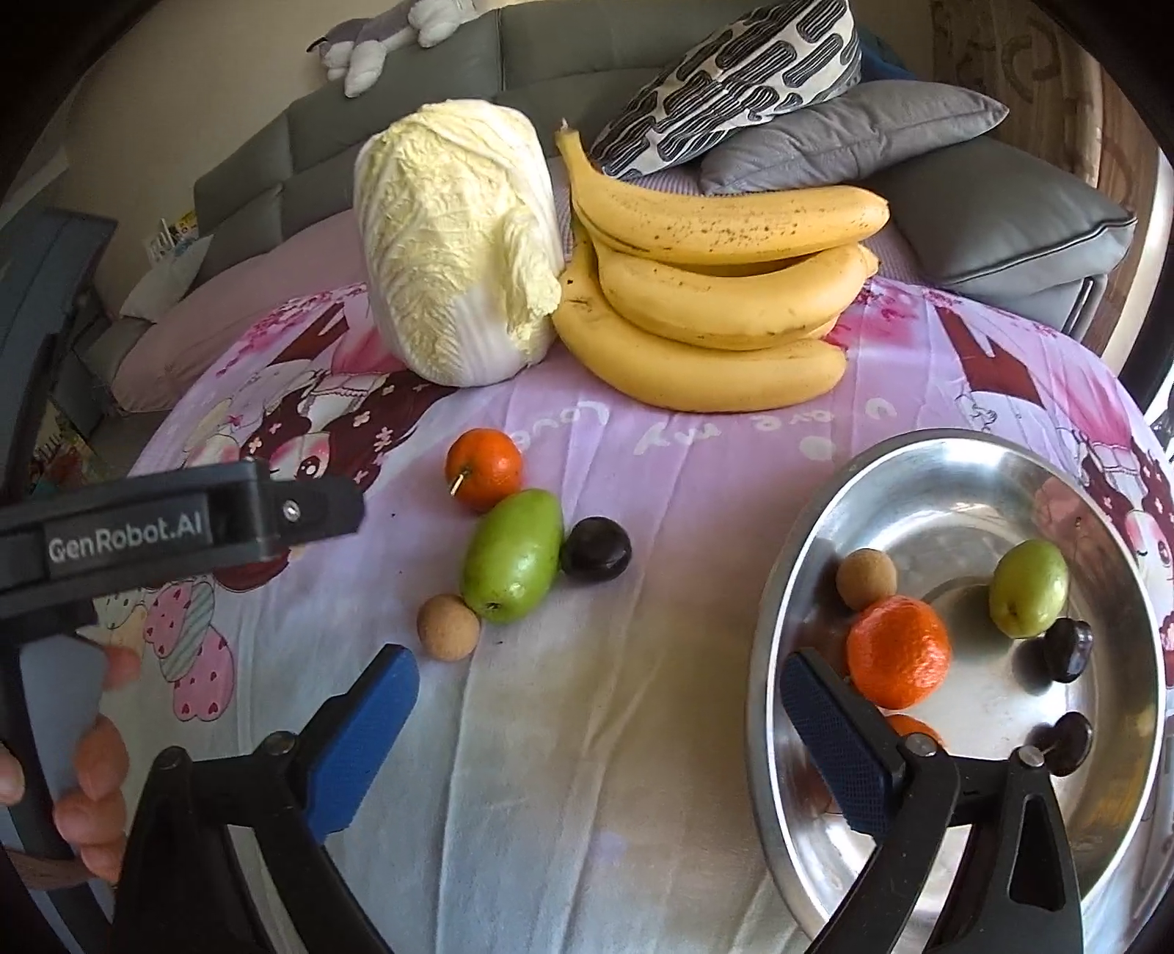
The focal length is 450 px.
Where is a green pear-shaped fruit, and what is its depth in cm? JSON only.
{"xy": [511, 561], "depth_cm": 16.3}
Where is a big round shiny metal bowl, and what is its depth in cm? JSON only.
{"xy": [943, 501], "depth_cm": 16.7}
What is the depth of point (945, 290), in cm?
29.6
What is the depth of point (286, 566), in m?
0.213
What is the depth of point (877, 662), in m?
0.122
